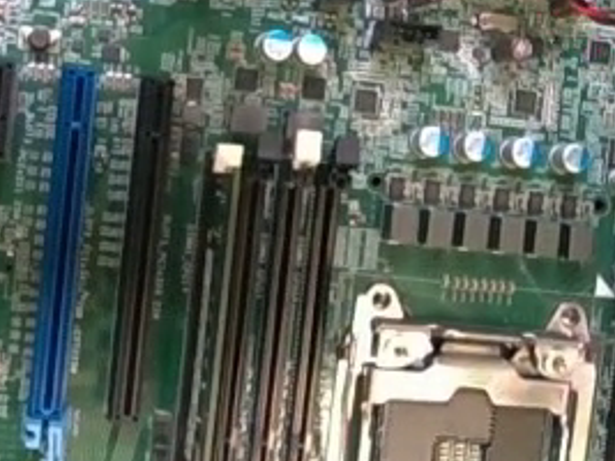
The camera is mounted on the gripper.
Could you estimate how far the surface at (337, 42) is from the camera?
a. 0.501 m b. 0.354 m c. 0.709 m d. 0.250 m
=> d.
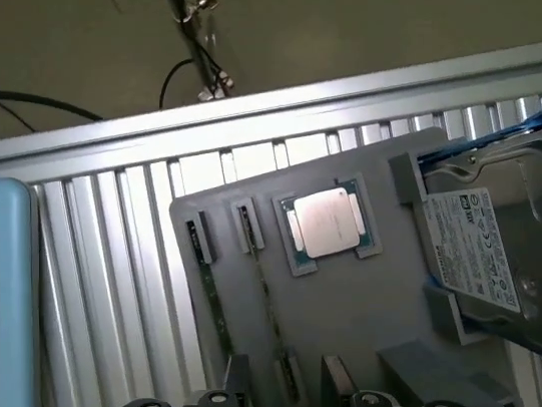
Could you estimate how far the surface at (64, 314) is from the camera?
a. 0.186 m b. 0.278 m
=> b.
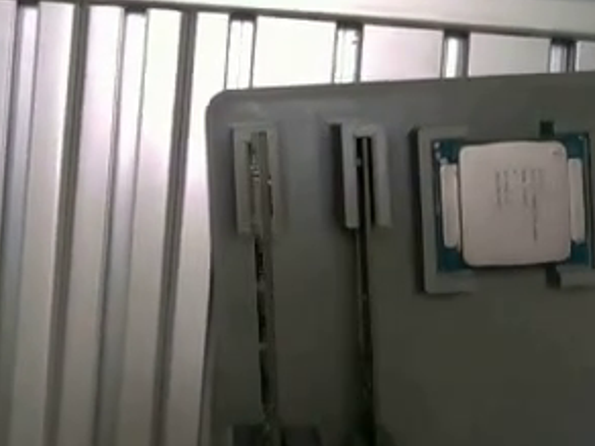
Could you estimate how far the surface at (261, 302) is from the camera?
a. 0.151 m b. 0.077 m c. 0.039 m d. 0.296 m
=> d.
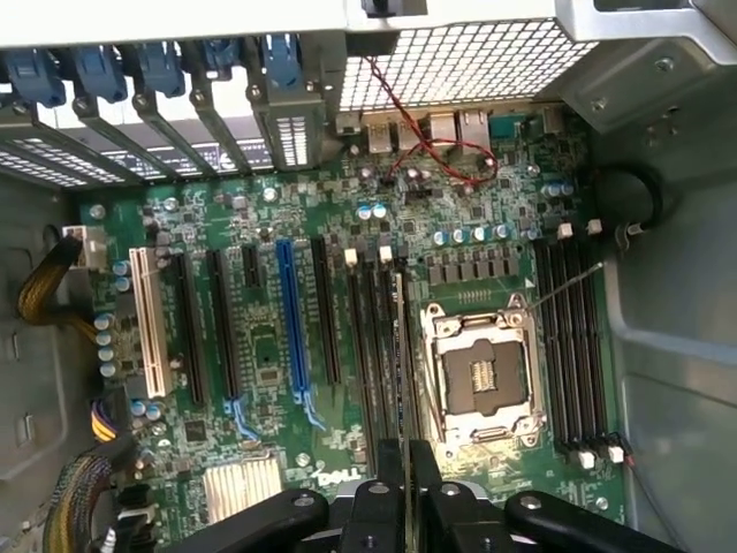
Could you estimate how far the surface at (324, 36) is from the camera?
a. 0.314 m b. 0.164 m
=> b.
